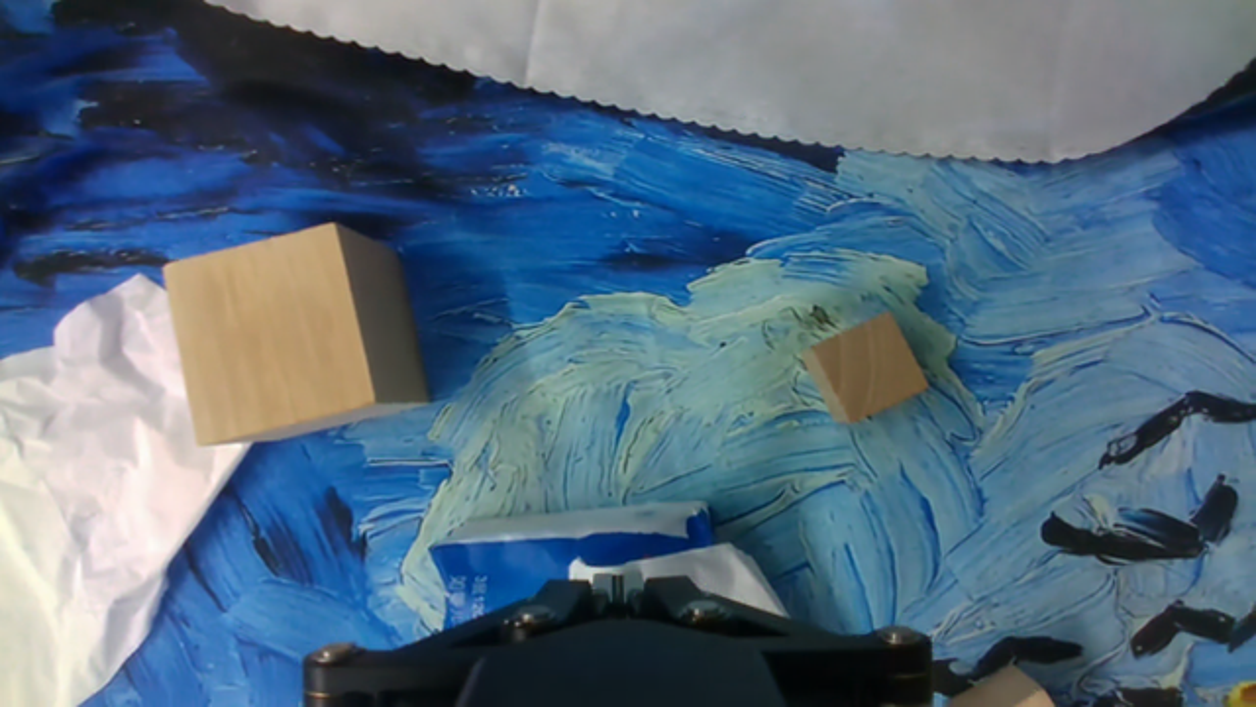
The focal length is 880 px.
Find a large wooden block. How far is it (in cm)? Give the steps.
Position in the image: (291, 328)
Endpoints: (180, 358), (410, 307)
Size in pixels = sqrt((410 - 180)^2 + (358 - 307)^2) = 236 px
Actual size ≈ 7.9 cm
Distance = focal length * actual size / size in pixels = 880 * 7.9 / 236 = 29.5 cm
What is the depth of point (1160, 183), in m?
0.33
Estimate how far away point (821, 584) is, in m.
0.33
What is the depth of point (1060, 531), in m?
0.32
